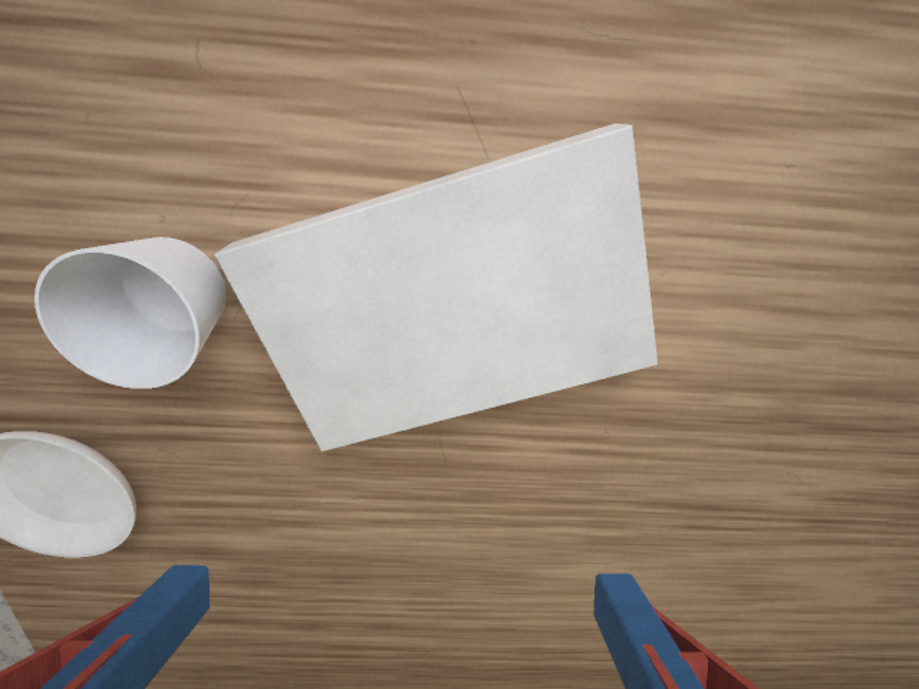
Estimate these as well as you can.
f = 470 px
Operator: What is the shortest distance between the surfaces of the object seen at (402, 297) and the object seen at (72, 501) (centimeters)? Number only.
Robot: 10.9
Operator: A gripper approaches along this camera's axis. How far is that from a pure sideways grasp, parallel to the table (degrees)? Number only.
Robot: 63
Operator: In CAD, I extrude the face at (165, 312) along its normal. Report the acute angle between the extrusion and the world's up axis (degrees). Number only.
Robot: 0
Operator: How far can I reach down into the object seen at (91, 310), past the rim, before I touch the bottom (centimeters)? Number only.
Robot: 3.9
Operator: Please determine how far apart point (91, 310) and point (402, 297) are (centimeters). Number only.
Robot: 12.9
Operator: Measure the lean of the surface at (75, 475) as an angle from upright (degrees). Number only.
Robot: 90
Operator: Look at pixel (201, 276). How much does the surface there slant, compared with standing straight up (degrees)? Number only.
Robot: 9
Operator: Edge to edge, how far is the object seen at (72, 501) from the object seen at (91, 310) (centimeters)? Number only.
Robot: 7.6
